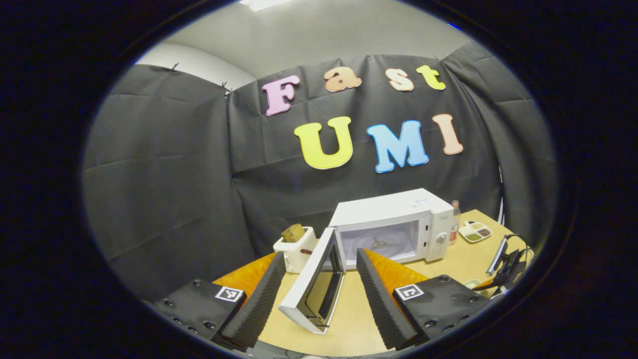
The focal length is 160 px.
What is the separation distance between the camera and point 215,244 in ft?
2.318

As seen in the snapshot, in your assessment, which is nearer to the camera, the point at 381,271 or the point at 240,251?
the point at 381,271

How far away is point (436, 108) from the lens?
0.770 m

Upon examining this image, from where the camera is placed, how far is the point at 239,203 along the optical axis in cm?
93.6

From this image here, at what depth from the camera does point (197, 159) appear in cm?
70.5

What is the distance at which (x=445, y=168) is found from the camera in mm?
792

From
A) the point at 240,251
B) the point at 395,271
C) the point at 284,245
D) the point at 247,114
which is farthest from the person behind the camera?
the point at 247,114

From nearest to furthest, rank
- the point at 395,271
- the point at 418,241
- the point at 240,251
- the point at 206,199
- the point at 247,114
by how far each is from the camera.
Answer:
the point at 395,271 < the point at 418,241 < the point at 206,199 < the point at 240,251 < the point at 247,114

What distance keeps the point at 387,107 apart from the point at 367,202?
70.2 cm

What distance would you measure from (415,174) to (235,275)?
101.0 cm

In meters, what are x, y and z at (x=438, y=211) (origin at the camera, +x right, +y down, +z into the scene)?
(0.381, 0.104, 0.397)

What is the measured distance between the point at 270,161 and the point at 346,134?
49.2cm

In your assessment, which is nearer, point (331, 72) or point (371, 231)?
point (371, 231)

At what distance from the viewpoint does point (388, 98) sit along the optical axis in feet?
2.765

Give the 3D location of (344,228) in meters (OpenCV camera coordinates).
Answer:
(0.082, 0.170, 0.498)

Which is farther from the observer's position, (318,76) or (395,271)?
(318,76)

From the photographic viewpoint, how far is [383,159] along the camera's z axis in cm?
87.7

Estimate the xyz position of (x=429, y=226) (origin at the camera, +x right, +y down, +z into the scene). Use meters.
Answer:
(0.377, 0.168, 0.428)

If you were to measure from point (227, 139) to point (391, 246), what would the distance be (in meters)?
1.200

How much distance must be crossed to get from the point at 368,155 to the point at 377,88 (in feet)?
1.810

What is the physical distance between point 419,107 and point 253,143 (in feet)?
3.756

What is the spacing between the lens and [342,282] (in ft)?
1.597

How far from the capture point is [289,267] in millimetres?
589
